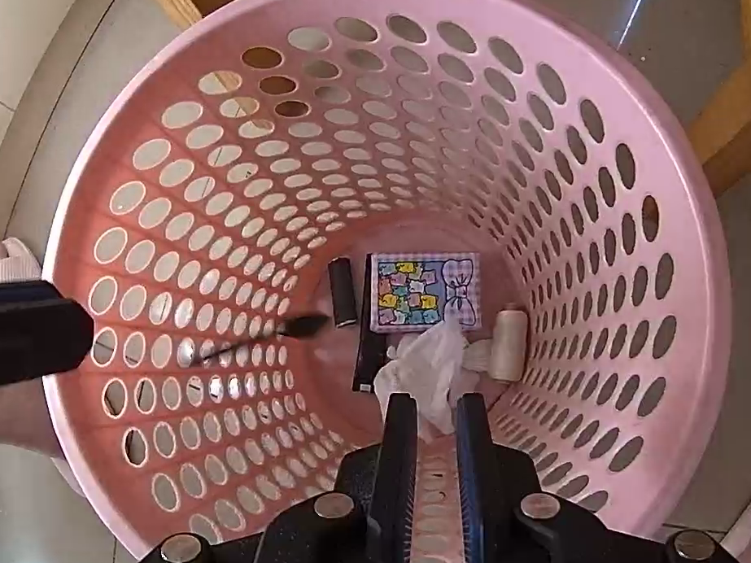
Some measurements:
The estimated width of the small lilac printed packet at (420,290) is 5.0 centimetres.
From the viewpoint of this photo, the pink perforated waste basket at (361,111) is 24.5 centimetres away.
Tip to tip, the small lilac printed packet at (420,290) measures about 7.1 centimetres.
